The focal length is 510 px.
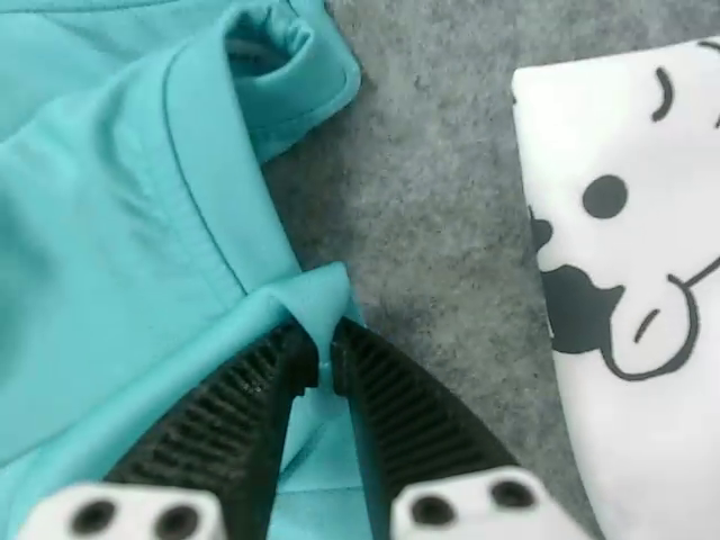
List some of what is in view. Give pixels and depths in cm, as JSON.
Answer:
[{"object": "white shirt", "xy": [630, 246], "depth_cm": 11.9}]

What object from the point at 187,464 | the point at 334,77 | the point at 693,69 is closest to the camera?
the point at 187,464

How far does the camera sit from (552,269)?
0.125 m

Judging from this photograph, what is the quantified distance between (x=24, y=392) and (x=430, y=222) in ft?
0.407

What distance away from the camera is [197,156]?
125mm

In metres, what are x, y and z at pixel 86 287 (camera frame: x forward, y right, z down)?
(0.141, -0.073, 0.006)

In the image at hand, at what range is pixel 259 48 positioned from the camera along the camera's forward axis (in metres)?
0.131

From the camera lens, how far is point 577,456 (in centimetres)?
13.2

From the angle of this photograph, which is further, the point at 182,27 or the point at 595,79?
the point at 182,27

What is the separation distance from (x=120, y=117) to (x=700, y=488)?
172mm

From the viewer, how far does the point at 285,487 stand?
141mm

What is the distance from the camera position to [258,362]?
0.112 m

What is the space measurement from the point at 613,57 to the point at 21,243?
0.513ft

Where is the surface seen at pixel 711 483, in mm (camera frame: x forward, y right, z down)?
(123, 87, 53)

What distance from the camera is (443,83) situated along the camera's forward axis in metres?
0.139

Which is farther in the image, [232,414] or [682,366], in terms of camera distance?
[682,366]

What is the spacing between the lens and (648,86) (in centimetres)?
11.1

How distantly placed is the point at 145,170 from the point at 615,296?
121 millimetres
